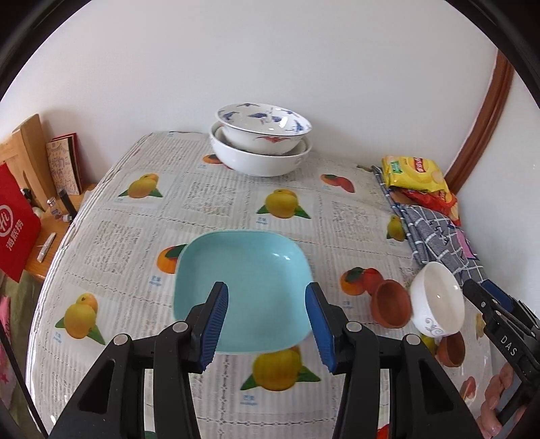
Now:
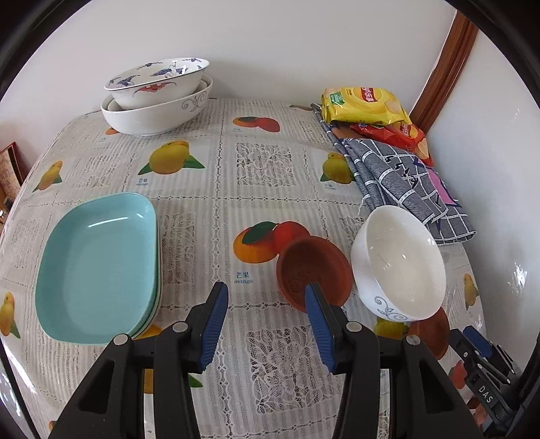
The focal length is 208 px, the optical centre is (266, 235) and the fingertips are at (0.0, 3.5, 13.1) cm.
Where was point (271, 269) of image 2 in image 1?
[362, 300]
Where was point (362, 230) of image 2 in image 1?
[418, 278]
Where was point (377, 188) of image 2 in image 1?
[423, 246]
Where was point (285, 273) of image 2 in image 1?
[379, 305]
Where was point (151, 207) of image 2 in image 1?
[296, 249]
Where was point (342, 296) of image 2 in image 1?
[404, 321]
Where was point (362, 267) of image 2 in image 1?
[420, 301]
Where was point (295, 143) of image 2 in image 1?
[368, 205]
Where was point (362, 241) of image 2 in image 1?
[418, 286]
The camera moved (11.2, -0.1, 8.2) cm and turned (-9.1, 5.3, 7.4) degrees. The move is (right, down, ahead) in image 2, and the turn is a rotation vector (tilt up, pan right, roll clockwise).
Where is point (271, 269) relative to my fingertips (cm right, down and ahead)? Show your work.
Match in image 1: (362, 300)
Lens distortion: too large to triangulate
Estimated depth: about 19.5 cm
Right of the camera = (x - centre x) * depth / focal length = (271 - 266) * 19.5 / 208 = 0.5 cm
Down from the camera = (y - centre y) * depth / focal length = (269 - 235) * 19.5 / 208 = 3.2 cm
Offset = (right, down, depth) - fingertips = (0.5, 3.2, 19.5) - (0.0, 3.5, 13.1) = (0.5, -0.3, 6.4) cm
Between the fingers? no
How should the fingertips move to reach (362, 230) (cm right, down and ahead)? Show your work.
Match in image 1: (418, 278)
Lens distortion: too large to triangulate
Estimated depth: about 17.0 cm
Right of the camera: about 8.5 cm
Down from the camera: about -0.4 cm
Offset = (right, down, depth) - fingertips = (8.5, -0.4, 17.0) - (0.0, 3.5, 13.1) = (8.5, -3.9, 3.9) cm
Between the fingers? no
